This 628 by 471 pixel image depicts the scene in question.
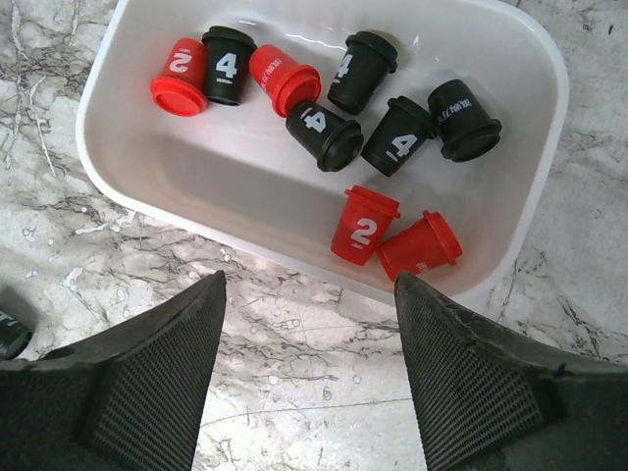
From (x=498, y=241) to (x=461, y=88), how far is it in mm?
97

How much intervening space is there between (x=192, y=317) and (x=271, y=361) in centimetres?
16.1

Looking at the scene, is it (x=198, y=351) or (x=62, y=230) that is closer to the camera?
(x=198, y=351)

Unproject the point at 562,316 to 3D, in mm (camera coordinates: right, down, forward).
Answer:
(155, 50, 240)

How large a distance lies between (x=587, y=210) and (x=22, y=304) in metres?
0.393

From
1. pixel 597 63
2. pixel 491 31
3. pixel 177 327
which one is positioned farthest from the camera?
pixel 597 63

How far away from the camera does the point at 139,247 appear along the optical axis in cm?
27.0

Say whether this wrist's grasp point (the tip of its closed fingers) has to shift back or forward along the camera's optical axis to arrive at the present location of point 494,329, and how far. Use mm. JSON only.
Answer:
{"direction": "back", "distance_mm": 58}

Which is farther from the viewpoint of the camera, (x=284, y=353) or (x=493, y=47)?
(x=284, y=353)

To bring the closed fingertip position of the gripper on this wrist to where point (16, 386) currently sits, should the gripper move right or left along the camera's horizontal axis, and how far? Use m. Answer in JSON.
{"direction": "left", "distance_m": 0.029}

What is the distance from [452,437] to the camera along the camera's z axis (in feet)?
0.294

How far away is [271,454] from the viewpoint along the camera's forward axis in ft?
0.824

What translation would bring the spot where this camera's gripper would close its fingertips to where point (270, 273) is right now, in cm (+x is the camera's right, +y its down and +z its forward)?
(-2.5, 0.6, 11.1)

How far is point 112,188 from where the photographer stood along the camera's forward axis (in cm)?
20.5

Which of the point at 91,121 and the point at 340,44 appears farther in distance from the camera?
the point at 340,44

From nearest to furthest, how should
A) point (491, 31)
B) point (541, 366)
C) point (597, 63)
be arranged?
point (541, 366), point (491, 31), point (597, 63)

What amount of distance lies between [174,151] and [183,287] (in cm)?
9.5

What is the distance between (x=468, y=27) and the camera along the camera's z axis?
20.8 cm

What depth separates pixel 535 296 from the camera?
9.55 inches

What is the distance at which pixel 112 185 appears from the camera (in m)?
0.207

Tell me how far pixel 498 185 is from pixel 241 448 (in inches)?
9.23

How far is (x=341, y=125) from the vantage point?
0.224 meters

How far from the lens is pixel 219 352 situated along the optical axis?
10.21 inches

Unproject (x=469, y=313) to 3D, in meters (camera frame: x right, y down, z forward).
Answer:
(0.041, 0.020, 0.102)

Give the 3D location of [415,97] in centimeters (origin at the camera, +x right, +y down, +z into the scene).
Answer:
(6.6, -9.2, 25.3)

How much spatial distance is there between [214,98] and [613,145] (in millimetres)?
260

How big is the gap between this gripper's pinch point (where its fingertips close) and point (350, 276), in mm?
72
